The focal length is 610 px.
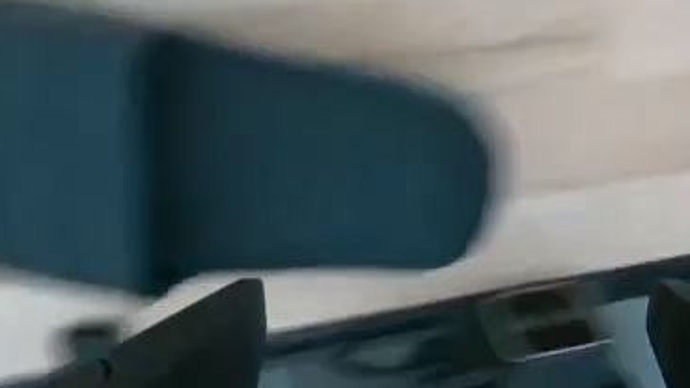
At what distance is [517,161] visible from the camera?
265 mm

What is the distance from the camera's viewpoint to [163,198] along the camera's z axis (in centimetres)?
20.8

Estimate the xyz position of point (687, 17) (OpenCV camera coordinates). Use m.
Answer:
(0.149, -0.077, 0.248)

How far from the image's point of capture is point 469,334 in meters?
0.27

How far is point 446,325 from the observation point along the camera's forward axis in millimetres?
281

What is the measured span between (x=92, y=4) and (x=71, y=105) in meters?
0.06

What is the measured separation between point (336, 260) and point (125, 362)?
173 millimetres

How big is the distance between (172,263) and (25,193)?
51 millimetres

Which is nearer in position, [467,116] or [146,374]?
[146,374]

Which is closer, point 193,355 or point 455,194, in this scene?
point 193,355

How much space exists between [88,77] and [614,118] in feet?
0.69

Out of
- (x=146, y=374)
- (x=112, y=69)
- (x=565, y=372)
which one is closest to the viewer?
(x=146, y=374)

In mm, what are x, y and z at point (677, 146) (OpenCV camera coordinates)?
(158, -23, 270)

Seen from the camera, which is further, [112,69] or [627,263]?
[627,263]

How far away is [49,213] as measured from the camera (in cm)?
20.0

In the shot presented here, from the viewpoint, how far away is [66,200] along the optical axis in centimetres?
19.7

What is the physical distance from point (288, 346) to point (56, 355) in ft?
0.33

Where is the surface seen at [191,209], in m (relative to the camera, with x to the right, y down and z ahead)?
(-0.054, 0.006, 0.221)

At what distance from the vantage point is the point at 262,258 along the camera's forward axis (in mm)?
240

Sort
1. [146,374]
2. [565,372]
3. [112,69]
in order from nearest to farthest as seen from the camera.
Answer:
[146,374], [112,69], [565,372]

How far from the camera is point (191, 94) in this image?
0.21m

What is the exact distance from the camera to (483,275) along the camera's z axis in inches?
11.18

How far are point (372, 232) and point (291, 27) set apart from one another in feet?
0.28
